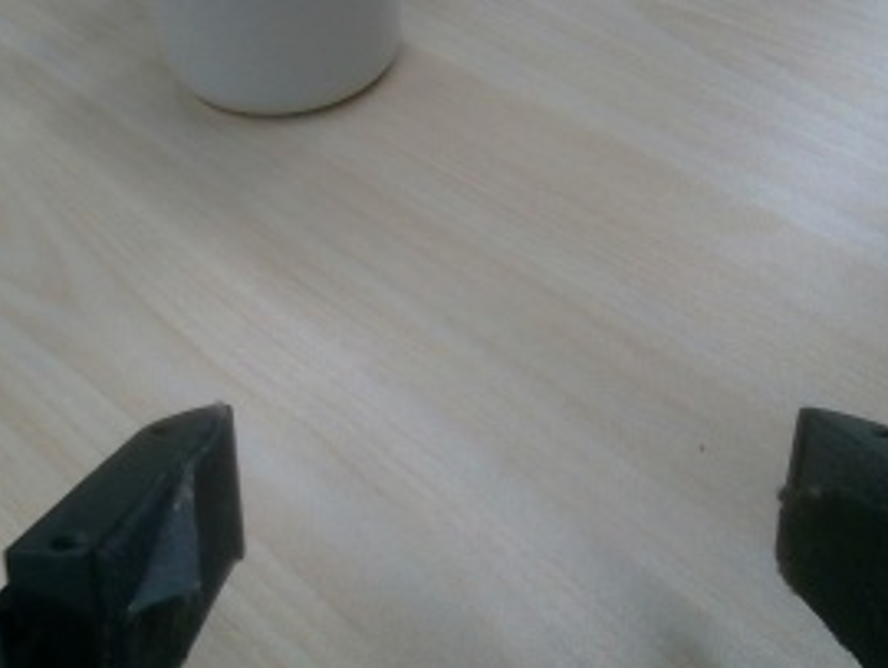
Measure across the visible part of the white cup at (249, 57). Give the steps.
Real span ~ 6.2 cm
Opposite edges: (169, 57), (393, 57)
Apparent span = 393 - 169 = 224 px
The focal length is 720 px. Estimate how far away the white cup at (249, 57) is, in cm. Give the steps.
Distance = focal length * real span / apparent span = 720 * 6.2 / 224 = 19.9 cm
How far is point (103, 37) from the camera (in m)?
0.223
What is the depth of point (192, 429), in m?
0.090
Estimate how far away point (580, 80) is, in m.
0.206
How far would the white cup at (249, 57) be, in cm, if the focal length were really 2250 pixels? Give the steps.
Distance = focal length * real span / apparent span = 2250 * 6.2 / 224 = 62.3 cm
